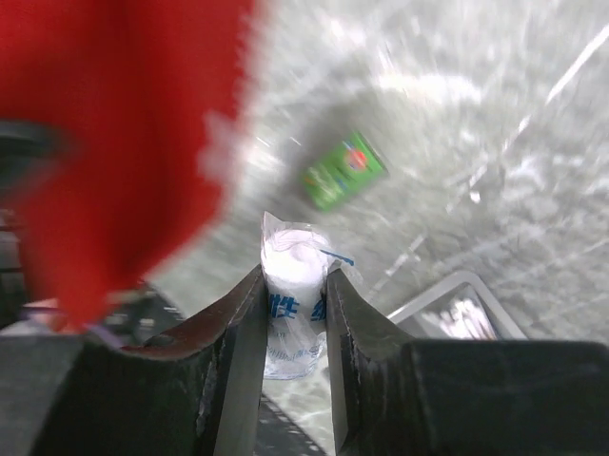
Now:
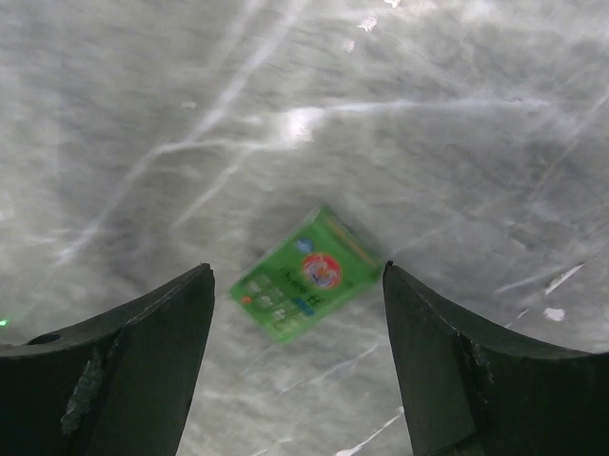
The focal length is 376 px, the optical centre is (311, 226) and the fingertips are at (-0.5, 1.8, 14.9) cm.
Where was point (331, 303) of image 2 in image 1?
[358, 182]
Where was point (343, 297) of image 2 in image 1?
[365, 177]
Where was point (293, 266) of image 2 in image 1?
[340, 156]
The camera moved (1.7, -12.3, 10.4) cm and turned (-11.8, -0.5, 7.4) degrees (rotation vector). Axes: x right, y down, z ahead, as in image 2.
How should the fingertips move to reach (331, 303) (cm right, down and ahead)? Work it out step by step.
Match in image 1: (358, 182)
Lens distortion: small
Corrected for the turn = (358, 182) rotated by (11.8, 0.5, -7.4) degrees = (352, 94)
Shift in y = 94 - 303 = -209 px
Pixels from centre = 94 - 226 = -132 px
Depth = (focal length * move down - pixels from centre * move ahead) / shift = (376 * (-12.3) - (-132) * 10.4) / (-209) = (-4624.8 - (-1372.8)) / (-209) = -3252 / (-209) = 15.6 cm
Right of the camera = (x - centre x) * depth / focal length = (331 - 311) * 15.6 / 376 = 0.8 cm
Down from the camera = (y - centre y) * depth / focal length = (303 - 226) * 15.6 / 376 = 3.2 cm
From the fingertips = (right, down, depth) - fingertips = (0.8, 3.2, 15.6) - (-0.5, 1.8, 14.9) = (1.3, 1.4, 0.7) cm
Between the fingers? maybe
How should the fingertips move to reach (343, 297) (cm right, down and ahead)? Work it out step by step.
Match in image 1: (365, 177)
Lens distortion: small
Corrected for the turn = (365, 177) rotated by (11.8, 0.5, -7.4) degrees = (359, 88)
Shift in y = 88 - 297 = -209 px
Pixels from centre = 88 - 226 = -138 px
Depth = (focal length * move down - pixels from centre * move ahead) / shift = (376 * (-12.3) - (-138) * 10.4) / (-209) = (-4624.8 - (-1435.2)) / (-209) = -3189.6 / (-209) = 15.3 cm
Right of the camera = (x - centre x) * depth / focal length = (343 - 311) * 15.3 / 376 = 1.3 cm
Down from the camera = (y - centre y) * depth / focal length = (297 - 226) * 15.3 / 376 = 2.9 cm
From the fingertips = (right, down, depth) - fingertips = (1.3, 2.9, 15.3) - (-0.5, 1.8, 14.9) = (1.8, 1.1, 0.4) cm
Between the fingers? yes
